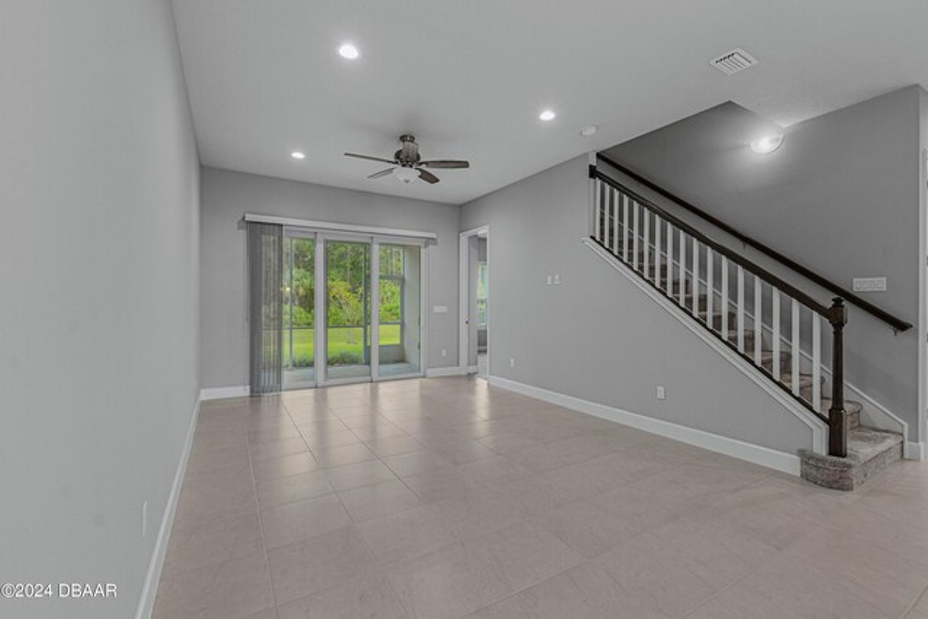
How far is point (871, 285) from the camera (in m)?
3.621
